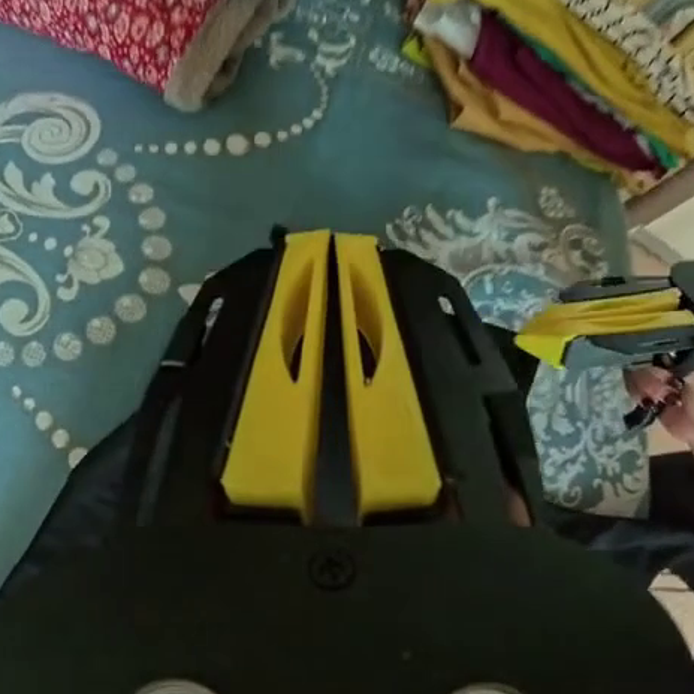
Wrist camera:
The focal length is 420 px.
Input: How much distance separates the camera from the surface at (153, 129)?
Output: 25.6 cm.
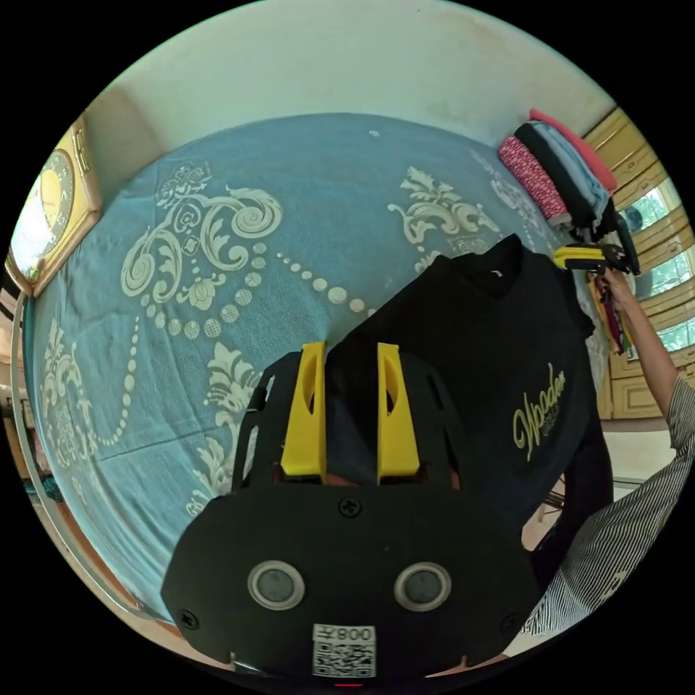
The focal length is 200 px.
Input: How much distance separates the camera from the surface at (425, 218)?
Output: 24.8 cm.
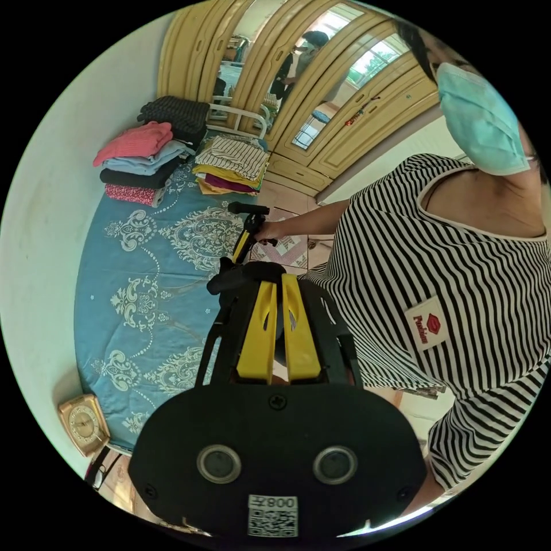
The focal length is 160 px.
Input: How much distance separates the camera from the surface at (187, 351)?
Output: 73.5 cm.
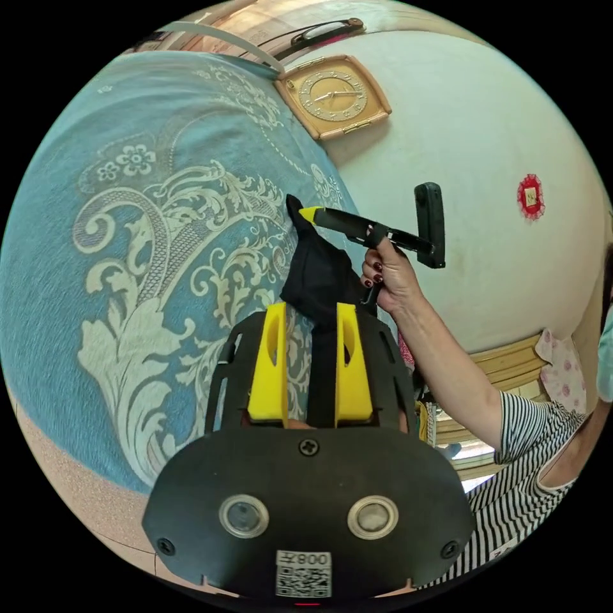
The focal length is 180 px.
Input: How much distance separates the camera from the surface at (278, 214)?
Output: 22.7 cm.
